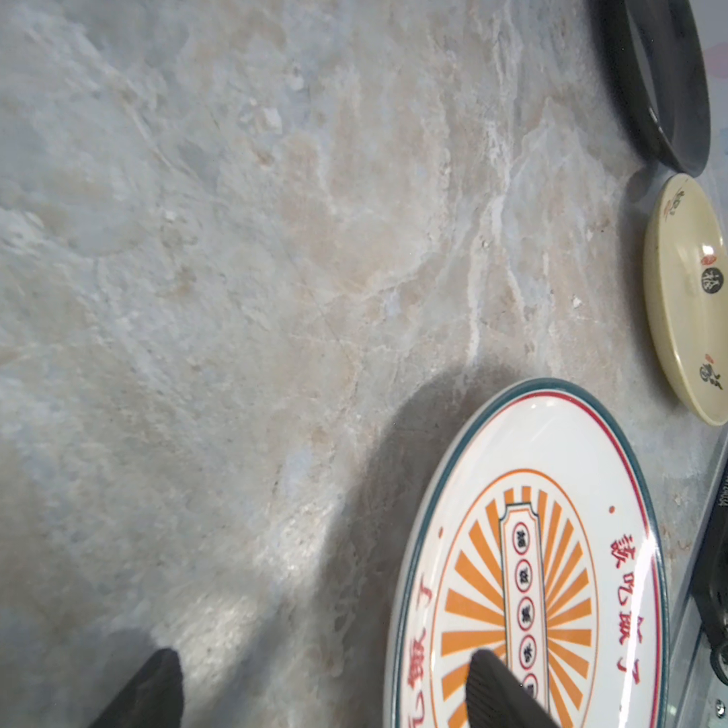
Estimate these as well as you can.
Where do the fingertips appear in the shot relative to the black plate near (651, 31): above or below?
below
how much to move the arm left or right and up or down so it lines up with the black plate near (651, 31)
21.2 centimeters to the right / 16.3 centimeters up
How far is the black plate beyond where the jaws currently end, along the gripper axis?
~31.0 centimeters
